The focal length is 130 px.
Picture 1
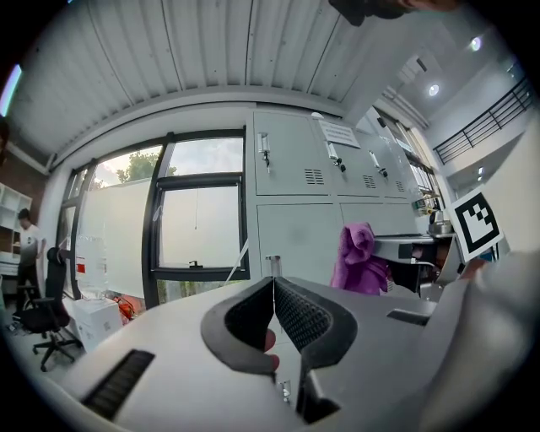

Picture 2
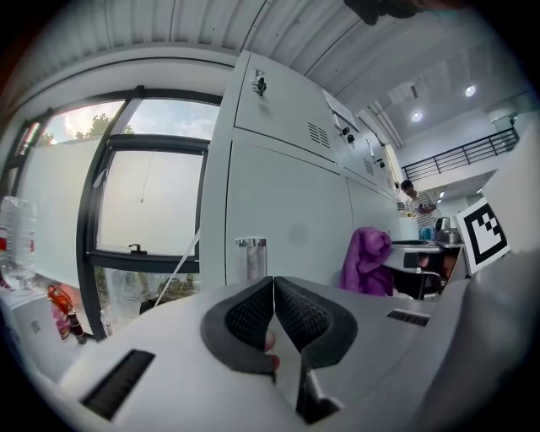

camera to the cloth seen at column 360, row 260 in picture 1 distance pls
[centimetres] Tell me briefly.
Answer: 15.4 centimeters, roughly.
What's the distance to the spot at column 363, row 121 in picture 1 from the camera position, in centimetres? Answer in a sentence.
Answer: The spot at column 363, row 121 in picture 1 sits about 142.2 centimeters away.
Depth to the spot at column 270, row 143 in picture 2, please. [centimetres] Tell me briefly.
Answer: Close to 20.7 centimeters.
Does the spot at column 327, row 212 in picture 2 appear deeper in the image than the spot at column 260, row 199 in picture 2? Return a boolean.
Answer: True
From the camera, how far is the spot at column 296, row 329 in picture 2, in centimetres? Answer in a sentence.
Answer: I'd say 7.2 centimeters.
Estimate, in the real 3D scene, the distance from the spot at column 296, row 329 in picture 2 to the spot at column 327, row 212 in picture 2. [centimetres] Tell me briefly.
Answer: ~21.2 centimeters
